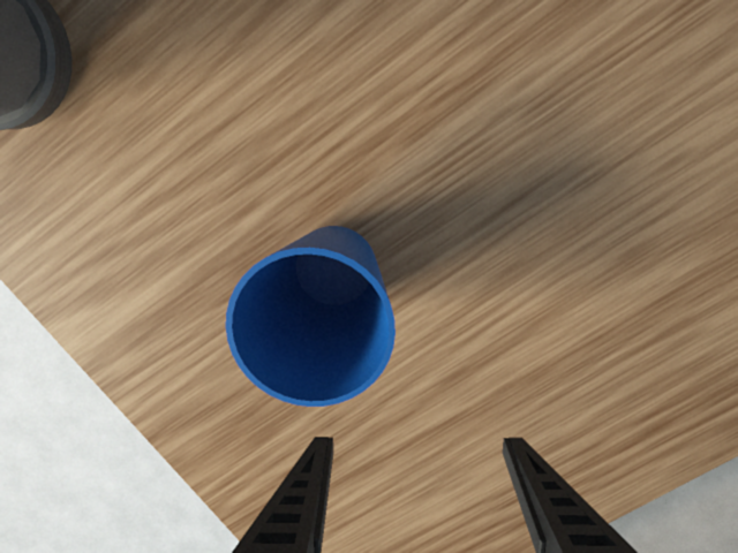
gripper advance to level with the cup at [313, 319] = 0.19 m.
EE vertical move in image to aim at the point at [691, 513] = Down.
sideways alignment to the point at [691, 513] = Right: 0.21 m.
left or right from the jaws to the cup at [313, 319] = Left.
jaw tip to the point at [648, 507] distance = 0.35 m.
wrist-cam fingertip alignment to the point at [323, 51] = Left: 0.04 m, then up: 0.11 m.
